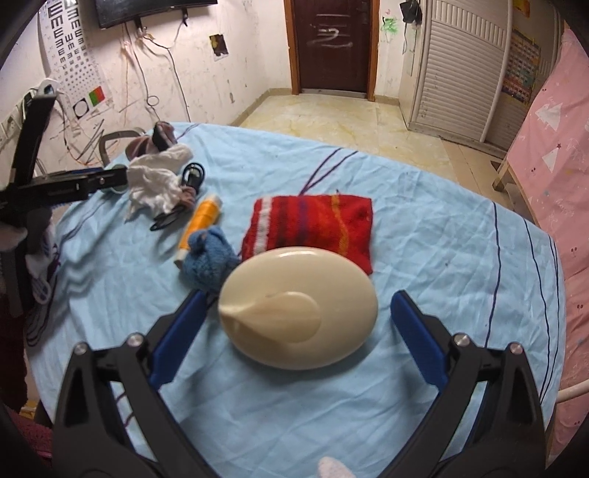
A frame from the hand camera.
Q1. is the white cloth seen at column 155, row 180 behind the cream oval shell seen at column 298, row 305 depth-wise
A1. yes

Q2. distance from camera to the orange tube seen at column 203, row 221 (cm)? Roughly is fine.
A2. That's 14 centimetres.

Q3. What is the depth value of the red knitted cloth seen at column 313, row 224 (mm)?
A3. Somewhere near 124 millimetres.

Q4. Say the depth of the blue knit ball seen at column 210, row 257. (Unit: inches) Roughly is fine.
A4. Somewhere near 4 inches.

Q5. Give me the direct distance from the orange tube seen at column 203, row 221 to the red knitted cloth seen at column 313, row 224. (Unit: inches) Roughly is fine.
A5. It comes to 3 inches.

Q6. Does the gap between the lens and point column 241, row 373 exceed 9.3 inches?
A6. no

